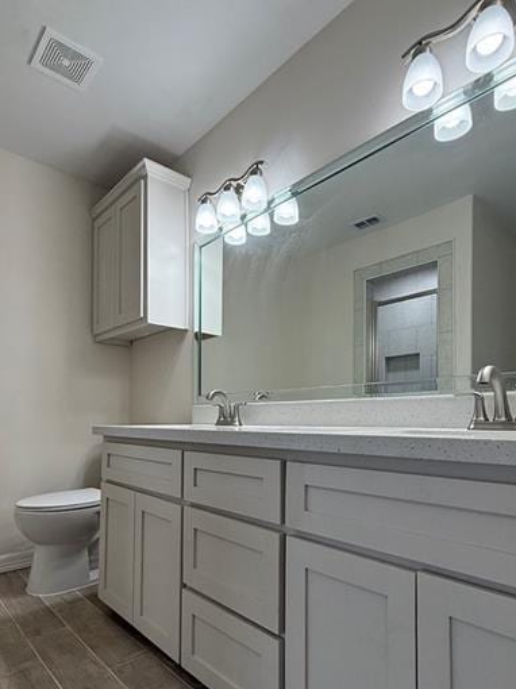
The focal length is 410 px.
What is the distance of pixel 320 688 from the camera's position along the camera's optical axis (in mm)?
790

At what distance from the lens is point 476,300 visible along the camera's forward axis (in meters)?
1.25

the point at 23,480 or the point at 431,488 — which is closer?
the point at 431,488

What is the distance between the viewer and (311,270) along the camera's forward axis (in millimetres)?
1747

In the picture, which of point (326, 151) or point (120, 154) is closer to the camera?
point (326, 151)

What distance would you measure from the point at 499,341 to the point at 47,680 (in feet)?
5.63

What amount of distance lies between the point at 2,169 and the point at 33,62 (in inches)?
28.5

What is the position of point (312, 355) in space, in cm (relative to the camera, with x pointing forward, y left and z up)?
(166, -21, -6)

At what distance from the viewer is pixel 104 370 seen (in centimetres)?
268

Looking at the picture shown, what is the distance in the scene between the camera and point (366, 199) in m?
1.60

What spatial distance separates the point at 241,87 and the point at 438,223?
126 centimetres

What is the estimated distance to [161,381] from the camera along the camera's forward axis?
2.47 metres

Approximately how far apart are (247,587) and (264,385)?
3.11 feet

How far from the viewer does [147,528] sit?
1361 mm

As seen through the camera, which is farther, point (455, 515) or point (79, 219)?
point (79, 219)

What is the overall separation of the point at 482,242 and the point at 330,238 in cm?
56

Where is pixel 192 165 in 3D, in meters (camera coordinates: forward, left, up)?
(2.48, 0.37, 0.96)

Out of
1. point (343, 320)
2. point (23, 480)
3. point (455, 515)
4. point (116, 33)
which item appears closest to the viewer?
point (455, 515)

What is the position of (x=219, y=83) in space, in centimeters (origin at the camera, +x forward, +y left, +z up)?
(211, 19, 116)

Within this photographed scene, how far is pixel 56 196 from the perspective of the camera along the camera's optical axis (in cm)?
266

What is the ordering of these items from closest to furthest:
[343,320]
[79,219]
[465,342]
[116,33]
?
[465,342], [343,320], [116,33], [79,219]

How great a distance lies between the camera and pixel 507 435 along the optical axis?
974 millimetres

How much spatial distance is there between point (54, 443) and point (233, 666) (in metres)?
1.85
